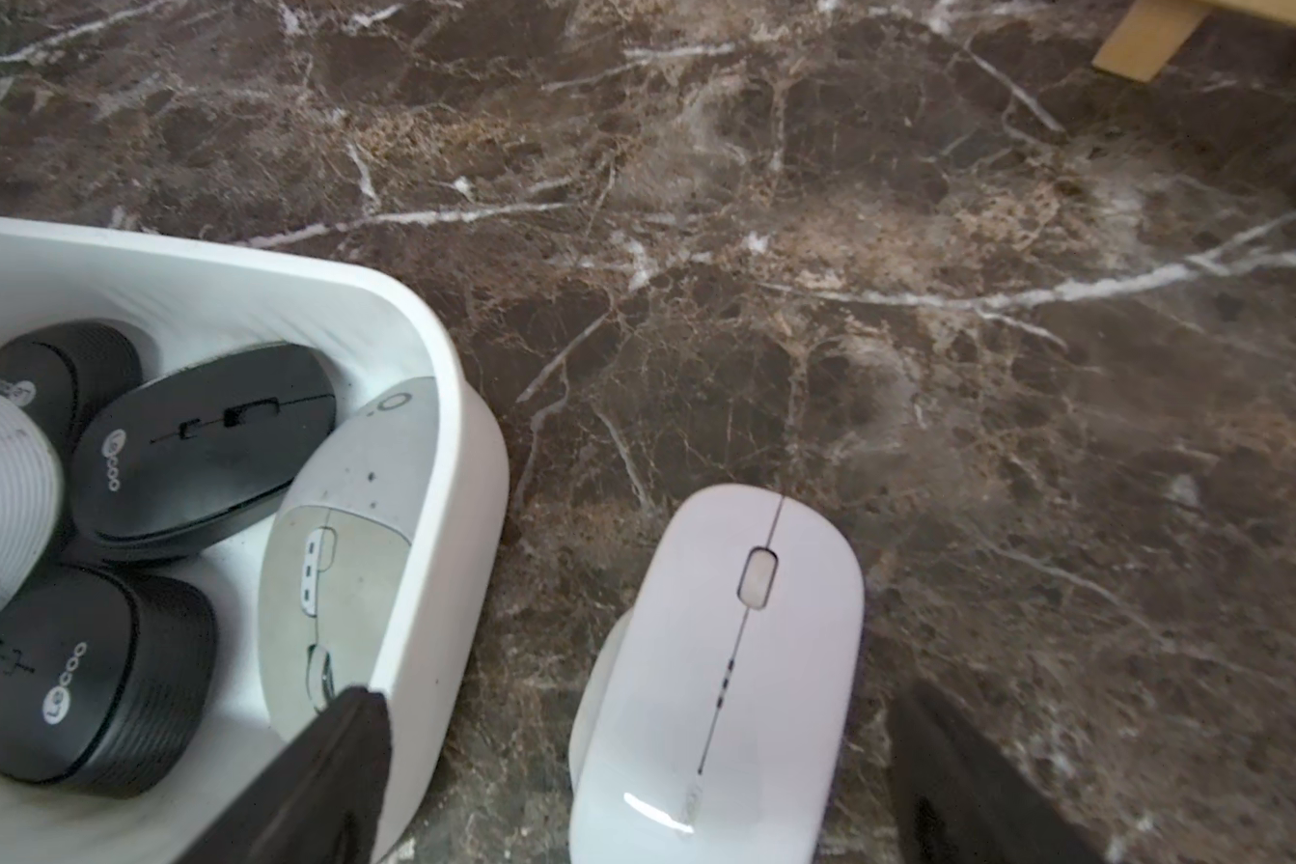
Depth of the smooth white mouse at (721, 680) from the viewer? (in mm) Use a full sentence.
The smooth white mouse at (721, 680) has a depth from the camera of 158 mm.
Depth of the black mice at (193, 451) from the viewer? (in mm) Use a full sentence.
The black mice at (193, 451) has a depth from the camera of 216 mm.
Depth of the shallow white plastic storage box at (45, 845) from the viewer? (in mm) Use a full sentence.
The shallow white plastic storage box at (45, 845) has a depth from the camera of 177 mm.
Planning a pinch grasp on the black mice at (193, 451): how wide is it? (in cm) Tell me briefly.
The black mice at (193, 451) measures 5.7 cm across.
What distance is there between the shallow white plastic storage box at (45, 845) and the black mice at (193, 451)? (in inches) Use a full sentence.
The actual distance between the shallow white plastic storage box at (45, 845) and the black mice at (193, 451) is close to 4.1 in.
